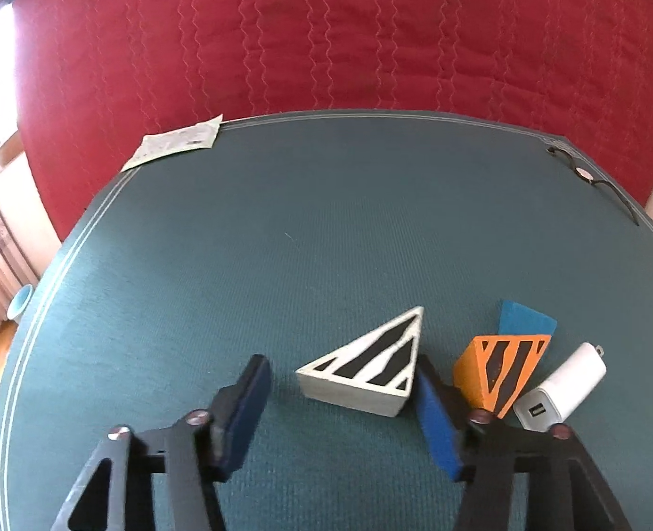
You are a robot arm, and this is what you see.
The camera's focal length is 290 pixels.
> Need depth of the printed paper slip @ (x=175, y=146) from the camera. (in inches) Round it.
13 in
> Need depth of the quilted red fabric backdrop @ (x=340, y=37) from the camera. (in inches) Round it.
13 in
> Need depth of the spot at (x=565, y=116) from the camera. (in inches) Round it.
15 in
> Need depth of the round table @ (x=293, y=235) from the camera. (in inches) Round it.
8 in
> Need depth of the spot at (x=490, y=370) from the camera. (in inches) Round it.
4 in
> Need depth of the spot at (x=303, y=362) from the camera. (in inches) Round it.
5 in
